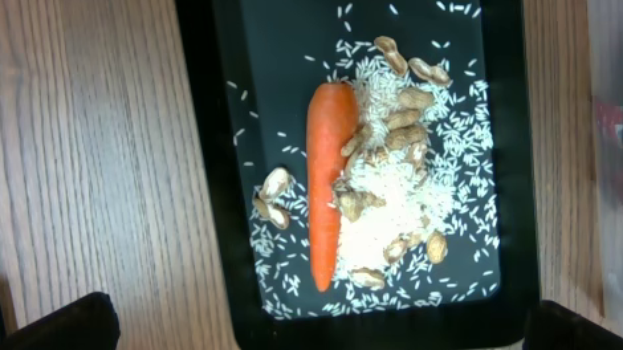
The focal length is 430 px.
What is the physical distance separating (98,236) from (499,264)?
279mm

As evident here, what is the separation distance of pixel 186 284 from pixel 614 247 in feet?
0.97

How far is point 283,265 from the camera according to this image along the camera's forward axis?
11.79 inches

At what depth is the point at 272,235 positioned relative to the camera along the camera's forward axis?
0.30 meters

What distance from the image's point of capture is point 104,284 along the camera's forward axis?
31.6cm

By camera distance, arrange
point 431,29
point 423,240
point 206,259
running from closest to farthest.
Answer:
point 431,29, point 423,240, point 206,259

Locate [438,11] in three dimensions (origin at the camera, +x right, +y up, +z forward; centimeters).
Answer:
(7.9, 10.2, 26.2)

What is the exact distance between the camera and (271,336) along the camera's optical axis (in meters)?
0.30

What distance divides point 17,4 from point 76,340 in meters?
0.29

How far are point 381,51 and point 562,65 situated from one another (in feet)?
0.38

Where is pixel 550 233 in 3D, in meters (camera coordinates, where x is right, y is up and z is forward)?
(0.161, -0.040, 0.284)

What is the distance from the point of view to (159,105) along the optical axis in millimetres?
289

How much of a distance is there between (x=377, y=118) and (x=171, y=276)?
7.17 inches

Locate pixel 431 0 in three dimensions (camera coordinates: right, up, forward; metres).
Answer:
(0.074, 0.108, 0.262)

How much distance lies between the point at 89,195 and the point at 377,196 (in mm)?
200

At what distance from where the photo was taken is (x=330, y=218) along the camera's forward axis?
0.889 feet

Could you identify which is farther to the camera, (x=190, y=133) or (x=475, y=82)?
(x=190, y=133)

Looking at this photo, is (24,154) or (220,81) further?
(24,154)

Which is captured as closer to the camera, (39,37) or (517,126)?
(517,126)

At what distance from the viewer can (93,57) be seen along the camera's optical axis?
0.942ft

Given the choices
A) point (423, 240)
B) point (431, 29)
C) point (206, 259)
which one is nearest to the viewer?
point (431, 29)

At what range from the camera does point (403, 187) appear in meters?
0.27

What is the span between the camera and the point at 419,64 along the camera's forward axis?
0.880ft
